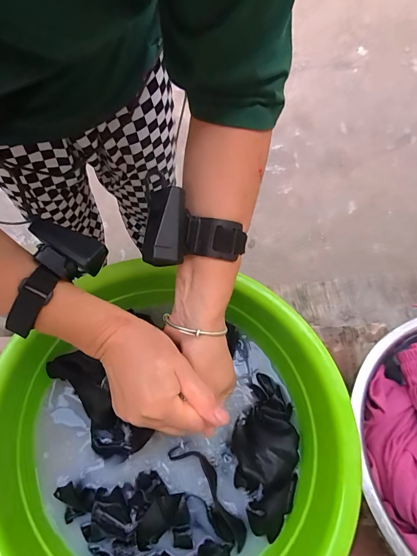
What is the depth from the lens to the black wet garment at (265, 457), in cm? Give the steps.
Edges: (268, 375), (260, 536)
Real size parallel to the image plane ≈ 20.3 cm
Size in pixels = √((268 - 260)² + (536 - 375)²) = 161 px
Focal length ≈ 340 px
Distance from the camera = focal length × real size / size in pixels = 340 × 20.3 / 161 = 42.9 cm
